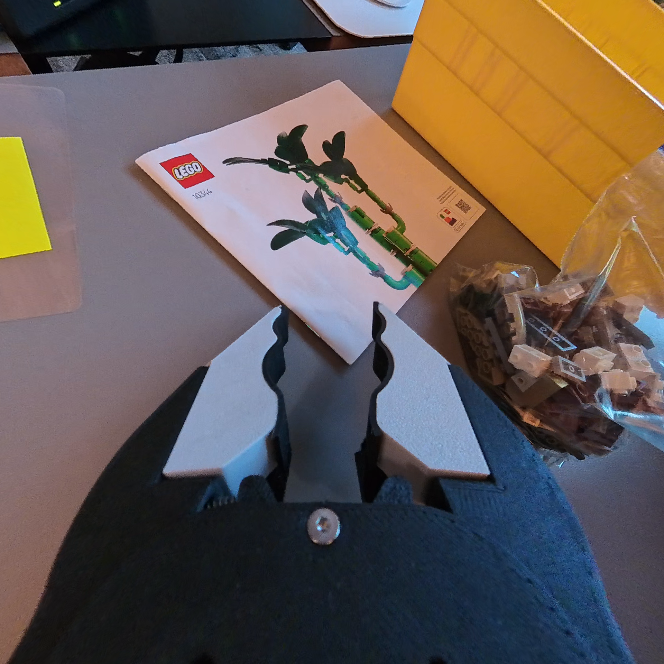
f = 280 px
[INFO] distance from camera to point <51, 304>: 13.1 cm
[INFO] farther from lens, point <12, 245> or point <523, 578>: point <12, 245>
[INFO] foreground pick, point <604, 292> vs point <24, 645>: point <24, 645>
